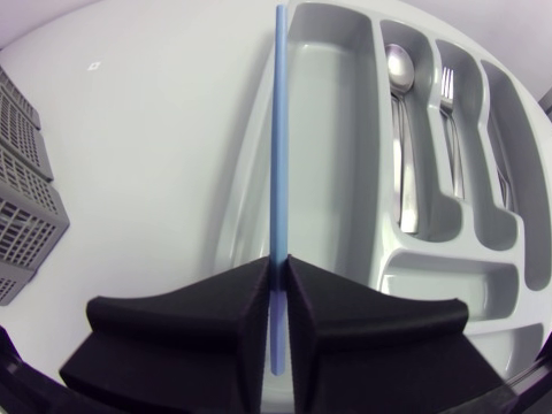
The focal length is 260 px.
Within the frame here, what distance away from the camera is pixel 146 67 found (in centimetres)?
24.3

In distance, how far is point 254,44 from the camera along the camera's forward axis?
25.5 centimetres

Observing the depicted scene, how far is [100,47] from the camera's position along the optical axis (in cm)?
26.6

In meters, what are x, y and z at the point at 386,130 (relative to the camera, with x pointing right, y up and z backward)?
(0.072, 0.049, -0.154)

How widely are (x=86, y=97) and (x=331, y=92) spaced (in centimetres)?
27.9

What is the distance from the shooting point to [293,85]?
0.752ft

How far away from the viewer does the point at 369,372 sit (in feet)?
0.119

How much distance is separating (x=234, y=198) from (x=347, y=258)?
86mm

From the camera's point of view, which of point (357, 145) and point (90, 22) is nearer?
point (357, 145)

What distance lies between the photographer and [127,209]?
0.186 m

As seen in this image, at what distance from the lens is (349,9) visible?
0.662ft

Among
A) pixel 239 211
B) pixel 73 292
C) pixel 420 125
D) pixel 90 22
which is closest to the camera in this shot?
pixel 239 211

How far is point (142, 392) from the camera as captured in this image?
0.031m

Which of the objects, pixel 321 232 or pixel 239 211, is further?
pixel 321 232

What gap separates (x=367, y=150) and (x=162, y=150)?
16.4 cm

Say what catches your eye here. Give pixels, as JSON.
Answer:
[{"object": "thin blue stick", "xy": [280, 137]}]

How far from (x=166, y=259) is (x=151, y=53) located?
0.248m

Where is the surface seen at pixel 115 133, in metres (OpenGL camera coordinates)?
(-0.155, 0.068, -0.211)
